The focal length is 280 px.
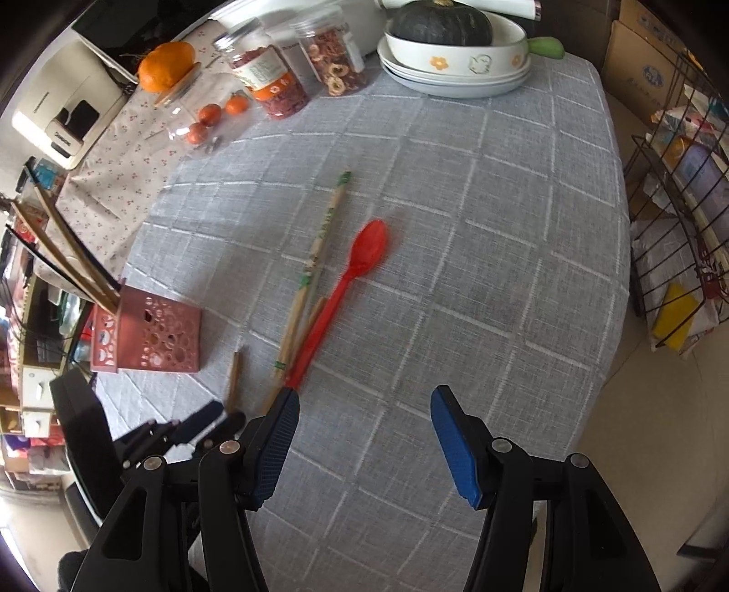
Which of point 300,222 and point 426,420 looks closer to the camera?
point 426,420

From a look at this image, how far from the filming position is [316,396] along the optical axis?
0.206 metres

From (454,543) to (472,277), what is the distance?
204mm

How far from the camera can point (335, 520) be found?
185 mm

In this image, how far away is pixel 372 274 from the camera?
0.211 metres

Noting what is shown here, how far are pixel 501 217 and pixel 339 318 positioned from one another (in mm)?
149

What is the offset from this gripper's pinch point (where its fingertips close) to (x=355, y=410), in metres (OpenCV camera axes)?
(-0.009, 0.029, 0.068)

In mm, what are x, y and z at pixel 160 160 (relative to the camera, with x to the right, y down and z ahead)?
(-461, -359, 424)

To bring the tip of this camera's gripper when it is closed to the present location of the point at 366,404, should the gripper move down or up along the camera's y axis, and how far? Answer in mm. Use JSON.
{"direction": "down", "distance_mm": 24}

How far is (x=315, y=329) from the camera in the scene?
0.690 feet

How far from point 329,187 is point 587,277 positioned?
9.19 inches

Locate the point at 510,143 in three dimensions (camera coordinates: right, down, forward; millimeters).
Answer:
(133, -163, 195)

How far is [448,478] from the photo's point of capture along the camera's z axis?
0.170 meters

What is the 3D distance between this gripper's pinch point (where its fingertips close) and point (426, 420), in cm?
7.4

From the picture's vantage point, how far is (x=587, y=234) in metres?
0.166

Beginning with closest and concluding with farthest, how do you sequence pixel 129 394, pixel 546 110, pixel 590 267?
1. pixel 590 267
2. pixel 546 110
3. pixel 129 394

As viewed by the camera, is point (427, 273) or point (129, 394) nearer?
point (427, 273)

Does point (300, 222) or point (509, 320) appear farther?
point (300, 222)

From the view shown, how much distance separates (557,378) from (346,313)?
0.163m

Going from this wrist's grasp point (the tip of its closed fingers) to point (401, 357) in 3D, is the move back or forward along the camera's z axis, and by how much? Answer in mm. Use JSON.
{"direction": "forward", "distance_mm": 66}

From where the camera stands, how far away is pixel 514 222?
186 millimetres

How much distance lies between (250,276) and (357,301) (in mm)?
110

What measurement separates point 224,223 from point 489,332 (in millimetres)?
280

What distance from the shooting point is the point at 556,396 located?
0.158 metres

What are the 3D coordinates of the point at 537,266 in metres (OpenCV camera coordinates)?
(0.126, -0.040, 0.177)

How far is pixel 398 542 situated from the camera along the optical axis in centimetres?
16.8

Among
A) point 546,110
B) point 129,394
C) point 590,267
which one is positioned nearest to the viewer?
point 590,267
